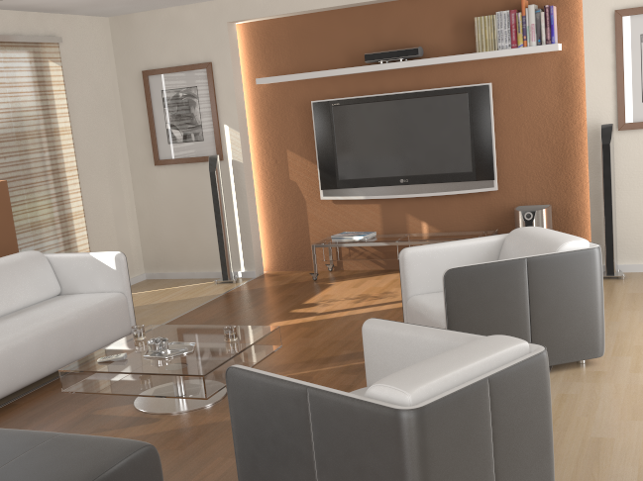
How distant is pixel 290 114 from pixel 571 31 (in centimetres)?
251

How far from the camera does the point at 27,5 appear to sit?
689 cm

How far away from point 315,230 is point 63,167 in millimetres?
2303

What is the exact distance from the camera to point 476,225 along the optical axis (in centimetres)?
757

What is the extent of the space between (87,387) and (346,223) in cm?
377

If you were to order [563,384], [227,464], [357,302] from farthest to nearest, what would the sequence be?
[357,302] → [563,384] → [227,464]

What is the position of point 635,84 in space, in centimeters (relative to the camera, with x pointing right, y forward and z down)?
(234, 666, -116)

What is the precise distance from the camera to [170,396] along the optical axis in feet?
14.5

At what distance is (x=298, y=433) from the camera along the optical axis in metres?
2.94

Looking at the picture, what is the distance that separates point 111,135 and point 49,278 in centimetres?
231

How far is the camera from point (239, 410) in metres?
3.18

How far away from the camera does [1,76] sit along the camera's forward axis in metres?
6.91

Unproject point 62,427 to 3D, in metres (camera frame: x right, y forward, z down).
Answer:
(-1.38, 4.64, 1.00)

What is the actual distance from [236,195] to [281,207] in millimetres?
446

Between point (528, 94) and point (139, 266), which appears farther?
point (139, 266)

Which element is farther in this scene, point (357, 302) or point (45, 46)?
point (45, 46)

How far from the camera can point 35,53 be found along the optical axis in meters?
7.28

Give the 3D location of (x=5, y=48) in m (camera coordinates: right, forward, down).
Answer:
(-2.50, 6.96, -1.52)

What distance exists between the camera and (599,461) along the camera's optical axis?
3.61m

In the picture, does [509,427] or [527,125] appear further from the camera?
[527,125]

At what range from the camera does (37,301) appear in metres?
6.14

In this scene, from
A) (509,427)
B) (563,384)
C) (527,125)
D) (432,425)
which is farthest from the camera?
(527,125)

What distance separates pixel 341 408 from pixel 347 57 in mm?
5406
